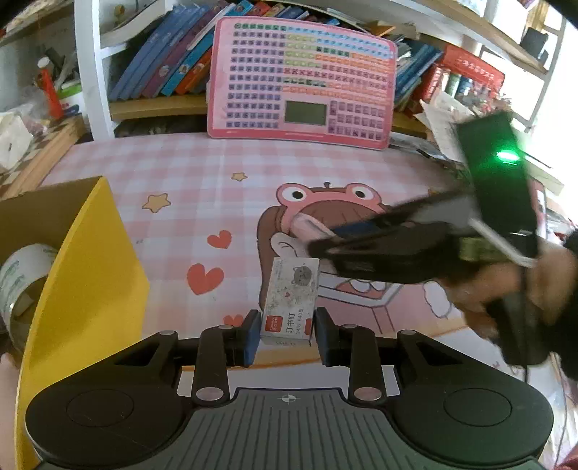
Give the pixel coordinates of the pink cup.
I can't tell, because I don't see any pink cup.
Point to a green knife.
I don't see a green knife.
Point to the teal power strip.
This image doesn't seem to have a teal power strip in it.
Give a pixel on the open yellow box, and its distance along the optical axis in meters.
(90, 271), 0.117 m
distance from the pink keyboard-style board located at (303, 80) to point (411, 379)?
Best guess: 0.438 m.
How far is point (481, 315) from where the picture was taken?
It's roughly 0.123 m from the lens.
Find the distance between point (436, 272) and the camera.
0.125 m.
